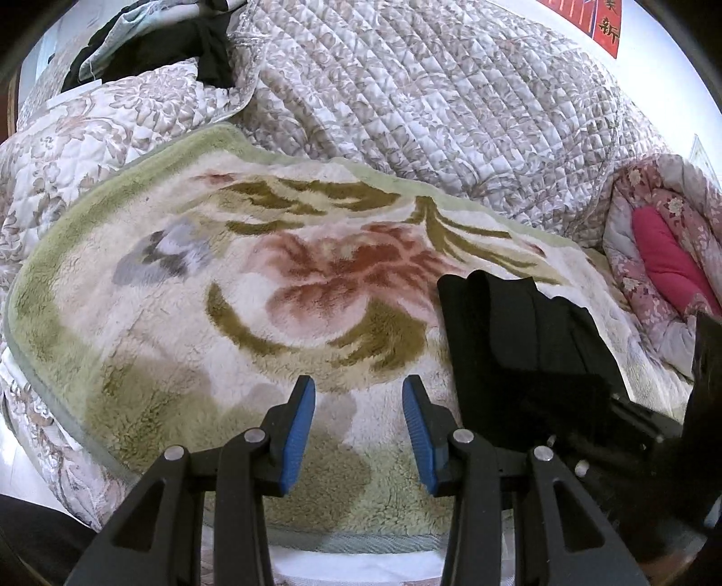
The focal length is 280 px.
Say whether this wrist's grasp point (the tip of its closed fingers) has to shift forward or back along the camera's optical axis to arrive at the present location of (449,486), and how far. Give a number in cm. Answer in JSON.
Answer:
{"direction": "back", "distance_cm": 6.8}

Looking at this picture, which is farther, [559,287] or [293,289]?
[559,287]

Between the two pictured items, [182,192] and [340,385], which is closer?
[340,385]

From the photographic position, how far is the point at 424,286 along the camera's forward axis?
0.25 meters

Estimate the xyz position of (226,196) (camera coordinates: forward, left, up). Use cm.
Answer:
(23.6, 12.9, 11.2)

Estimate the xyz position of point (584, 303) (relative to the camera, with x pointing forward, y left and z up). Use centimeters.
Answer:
(31.0, -33.9, 1.0)

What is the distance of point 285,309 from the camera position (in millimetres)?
208

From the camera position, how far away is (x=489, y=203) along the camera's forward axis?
481mm

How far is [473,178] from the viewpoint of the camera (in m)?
0.44

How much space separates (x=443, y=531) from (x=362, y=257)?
233 millimetres

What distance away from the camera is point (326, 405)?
154 mm

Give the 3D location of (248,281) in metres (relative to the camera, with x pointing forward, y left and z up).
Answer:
(0.208, 0.086, 0.023)

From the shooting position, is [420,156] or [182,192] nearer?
[182,192]

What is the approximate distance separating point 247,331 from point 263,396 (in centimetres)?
5.0

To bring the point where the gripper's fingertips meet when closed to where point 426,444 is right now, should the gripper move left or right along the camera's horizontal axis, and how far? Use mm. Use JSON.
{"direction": "right", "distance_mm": 22}

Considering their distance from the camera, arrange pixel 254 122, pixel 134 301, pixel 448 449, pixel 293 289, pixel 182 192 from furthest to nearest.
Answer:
pixel 254 122 → pixel 182 192 → pixel 293 289 → pixel 134 301 → pixel 448 449

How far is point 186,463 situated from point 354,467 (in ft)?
0.31

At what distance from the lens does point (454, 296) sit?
22.9cm

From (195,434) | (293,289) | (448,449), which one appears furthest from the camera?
(293,289)

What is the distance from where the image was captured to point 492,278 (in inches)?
8.88

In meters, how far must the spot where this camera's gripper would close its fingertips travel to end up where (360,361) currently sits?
0.05

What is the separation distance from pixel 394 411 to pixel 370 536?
0.252 feet

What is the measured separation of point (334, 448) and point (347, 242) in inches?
8.27

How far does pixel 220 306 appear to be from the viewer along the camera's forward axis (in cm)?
18.0

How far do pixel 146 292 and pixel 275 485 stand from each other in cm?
16.2

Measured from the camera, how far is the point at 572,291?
315 millimetres

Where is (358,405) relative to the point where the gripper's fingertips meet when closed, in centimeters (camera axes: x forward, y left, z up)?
(2.7, -0.2, -2.2)
